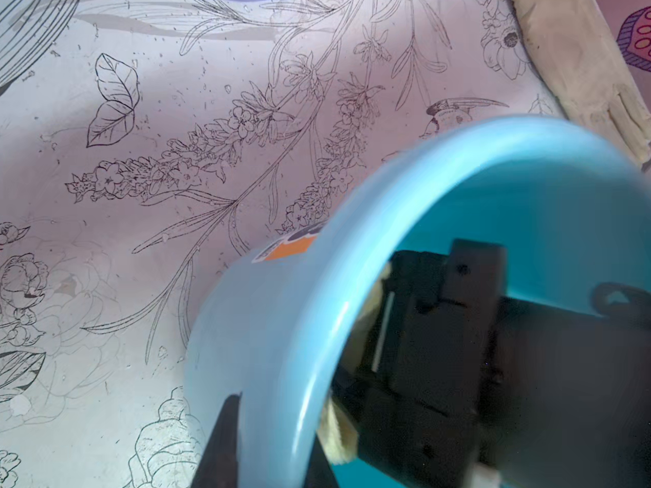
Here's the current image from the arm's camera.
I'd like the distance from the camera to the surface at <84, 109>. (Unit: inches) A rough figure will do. 8
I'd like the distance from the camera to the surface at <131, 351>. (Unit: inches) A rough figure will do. 9
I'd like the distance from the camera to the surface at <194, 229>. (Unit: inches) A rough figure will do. 10
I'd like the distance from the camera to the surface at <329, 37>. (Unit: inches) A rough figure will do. 12
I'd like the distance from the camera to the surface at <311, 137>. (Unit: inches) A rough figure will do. 11
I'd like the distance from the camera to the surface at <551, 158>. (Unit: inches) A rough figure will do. 5
